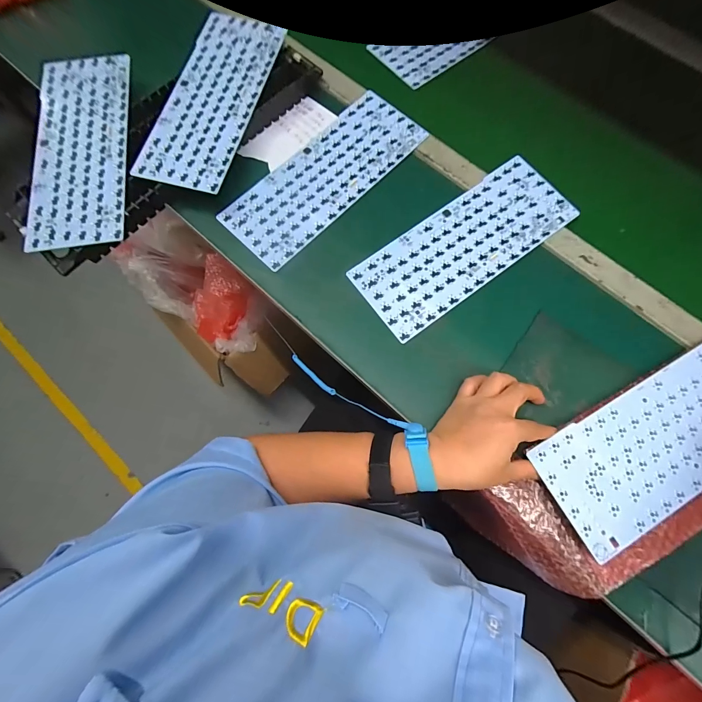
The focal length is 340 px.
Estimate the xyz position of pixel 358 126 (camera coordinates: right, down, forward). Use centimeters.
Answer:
(1.1, -33.6, 50.5)

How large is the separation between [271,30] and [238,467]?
632mm

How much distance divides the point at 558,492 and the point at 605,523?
0.175 feet

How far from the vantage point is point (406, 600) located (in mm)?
211

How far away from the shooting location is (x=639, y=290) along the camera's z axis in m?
0.434

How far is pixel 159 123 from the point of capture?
467 mm

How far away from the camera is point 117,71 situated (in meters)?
0.496

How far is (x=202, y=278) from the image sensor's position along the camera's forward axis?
2.960 ft

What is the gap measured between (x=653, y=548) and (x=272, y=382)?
0.764 meters

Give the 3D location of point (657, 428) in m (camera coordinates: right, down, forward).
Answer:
(0.341, 0.087, 0.377)

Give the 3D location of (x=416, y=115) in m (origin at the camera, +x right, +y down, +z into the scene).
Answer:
(0.104, -0.372, 0.533)

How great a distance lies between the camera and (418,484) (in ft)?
1.106

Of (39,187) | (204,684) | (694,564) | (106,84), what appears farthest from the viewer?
(106,84)

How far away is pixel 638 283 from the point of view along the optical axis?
437mm

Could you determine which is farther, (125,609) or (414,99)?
(414,99)

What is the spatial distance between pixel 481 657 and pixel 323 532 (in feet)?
0.395

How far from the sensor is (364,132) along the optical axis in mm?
503

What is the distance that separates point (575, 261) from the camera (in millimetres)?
445

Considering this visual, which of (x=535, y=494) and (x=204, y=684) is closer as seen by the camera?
(x=204, y=684)

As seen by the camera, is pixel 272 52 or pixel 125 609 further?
pixel 272 52

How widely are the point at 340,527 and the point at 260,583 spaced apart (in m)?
0.071

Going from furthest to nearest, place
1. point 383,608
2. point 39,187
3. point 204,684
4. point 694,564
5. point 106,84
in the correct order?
point 106,84, point 39,187, point 694,564, point 383,608, point 204,684

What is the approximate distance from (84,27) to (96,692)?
3.284 ft
